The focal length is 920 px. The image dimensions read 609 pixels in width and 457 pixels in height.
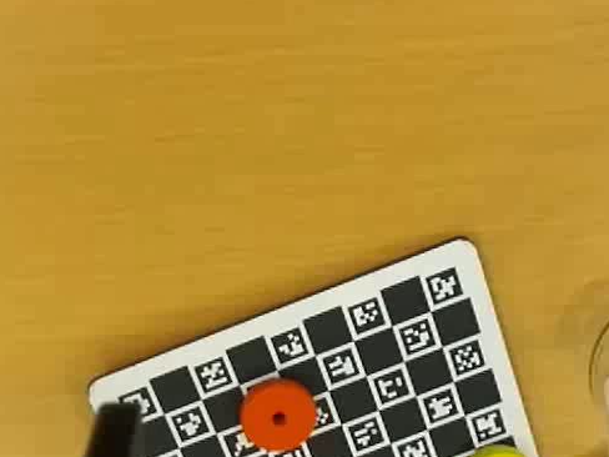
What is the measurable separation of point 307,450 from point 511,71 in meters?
0.205

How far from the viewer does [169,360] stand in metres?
0.436

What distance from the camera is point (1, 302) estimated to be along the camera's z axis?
1.442ft

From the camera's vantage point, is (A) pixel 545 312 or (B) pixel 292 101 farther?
(A) pixel 545 312

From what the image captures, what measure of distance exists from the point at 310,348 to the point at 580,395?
0.474 feet

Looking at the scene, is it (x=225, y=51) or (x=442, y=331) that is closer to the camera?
(x=225, y=51)

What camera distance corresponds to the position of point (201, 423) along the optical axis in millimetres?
445

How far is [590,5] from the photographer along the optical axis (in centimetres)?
43.2

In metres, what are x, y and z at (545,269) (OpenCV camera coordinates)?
(0.117, 0.021, 0.460)

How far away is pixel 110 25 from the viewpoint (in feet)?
1.361

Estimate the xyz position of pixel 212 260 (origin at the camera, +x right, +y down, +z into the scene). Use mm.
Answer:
(-45, 16, 444)

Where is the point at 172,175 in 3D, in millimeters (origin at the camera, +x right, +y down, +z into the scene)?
(-63, -25, 432)

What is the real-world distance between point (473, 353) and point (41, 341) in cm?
21.5

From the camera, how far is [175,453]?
17.59 inches

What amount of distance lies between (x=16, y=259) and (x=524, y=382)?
263 mm

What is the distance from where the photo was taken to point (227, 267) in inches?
17.55

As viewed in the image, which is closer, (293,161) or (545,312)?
(293,161)

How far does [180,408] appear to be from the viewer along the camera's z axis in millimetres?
442

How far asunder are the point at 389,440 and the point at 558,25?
0.693 ft

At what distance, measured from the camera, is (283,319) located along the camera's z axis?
441 millimetres

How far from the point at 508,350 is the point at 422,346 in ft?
0.154
